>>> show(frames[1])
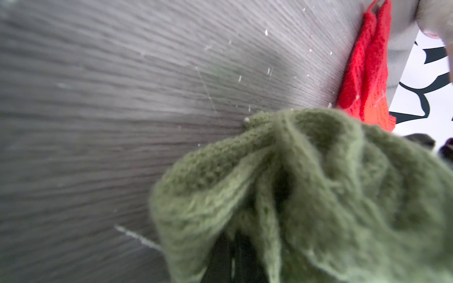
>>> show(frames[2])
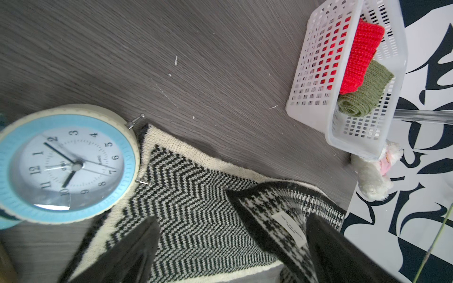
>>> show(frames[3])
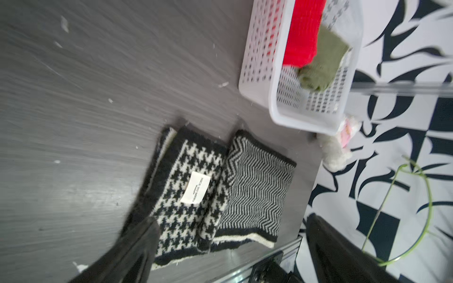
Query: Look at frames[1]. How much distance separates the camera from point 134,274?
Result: Depth: 6.6cm.
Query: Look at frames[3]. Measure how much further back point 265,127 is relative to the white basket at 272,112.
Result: 18.3cm farther.
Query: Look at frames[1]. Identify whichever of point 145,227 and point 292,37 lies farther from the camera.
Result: point 292,37
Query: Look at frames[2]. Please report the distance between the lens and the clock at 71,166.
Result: The clock at 71,166 sits about 11.7cm away.
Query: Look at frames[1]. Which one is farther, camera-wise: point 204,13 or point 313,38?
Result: point 313,38
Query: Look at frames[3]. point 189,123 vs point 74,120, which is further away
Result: Point 189,123, by depth.
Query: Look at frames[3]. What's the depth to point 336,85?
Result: Roughly 42.5cm.
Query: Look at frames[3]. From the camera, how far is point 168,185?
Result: 22.4cm from the camera.
